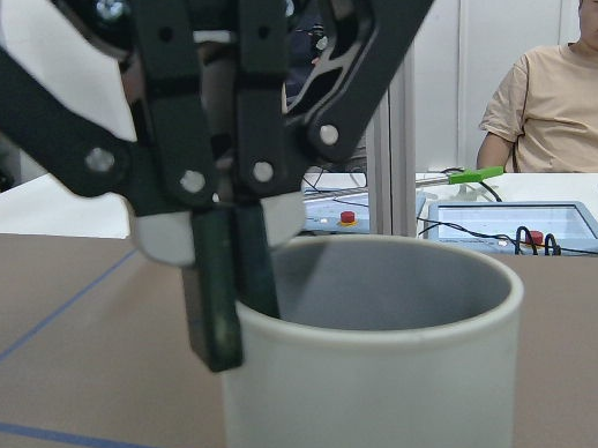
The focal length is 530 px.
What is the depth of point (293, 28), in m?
0.135
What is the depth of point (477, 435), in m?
0.126
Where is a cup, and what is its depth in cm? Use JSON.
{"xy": [386, 361], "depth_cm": 11.6}
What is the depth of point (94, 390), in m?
0.514
